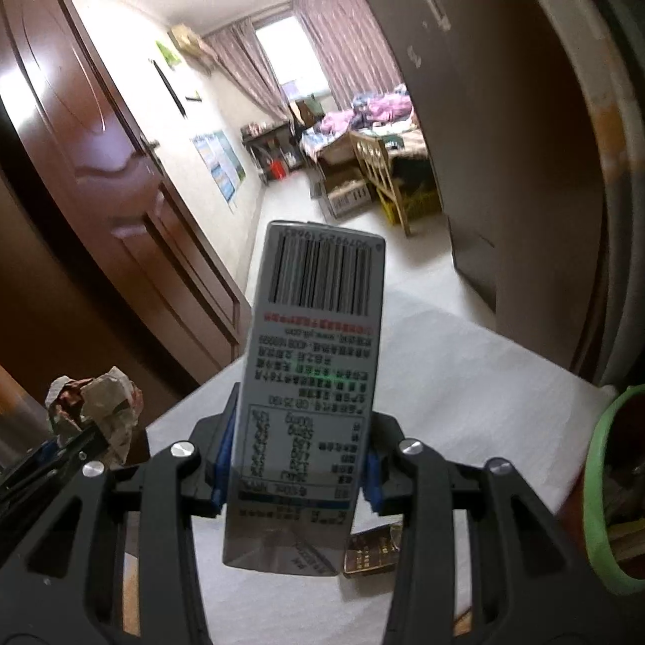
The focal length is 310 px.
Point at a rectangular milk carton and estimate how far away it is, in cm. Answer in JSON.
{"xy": [309, 399], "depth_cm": 8.2}
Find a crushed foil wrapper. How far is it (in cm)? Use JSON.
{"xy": [104, 409], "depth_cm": 16.1}
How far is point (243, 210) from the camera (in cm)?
253.2
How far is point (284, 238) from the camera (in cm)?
8.8
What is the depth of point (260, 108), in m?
3.793
